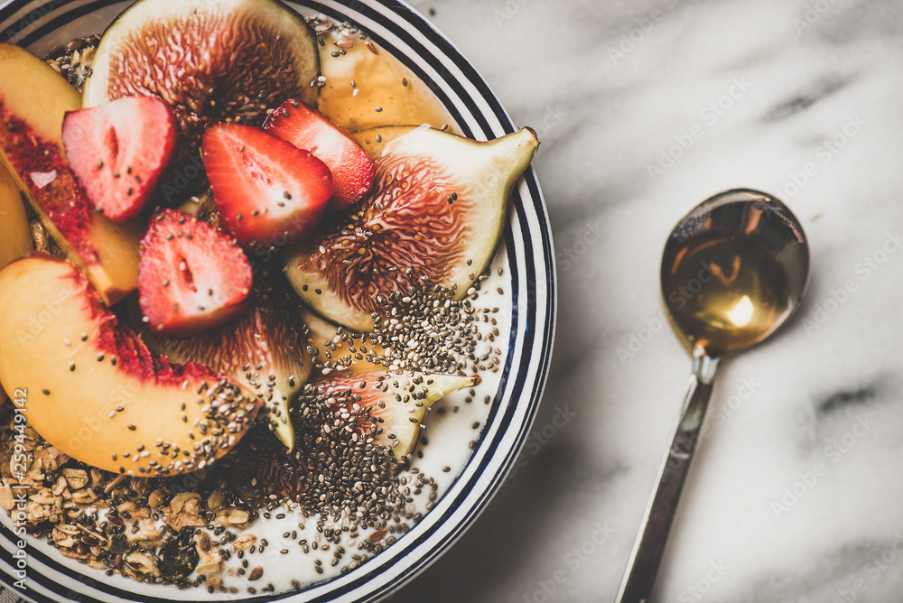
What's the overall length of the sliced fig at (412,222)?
Approx. 5.9 cm

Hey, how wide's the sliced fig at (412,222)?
Approx. 3.9 cm

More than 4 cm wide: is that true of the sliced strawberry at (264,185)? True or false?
False

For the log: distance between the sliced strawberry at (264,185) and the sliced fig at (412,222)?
Approx. 3.1 cm

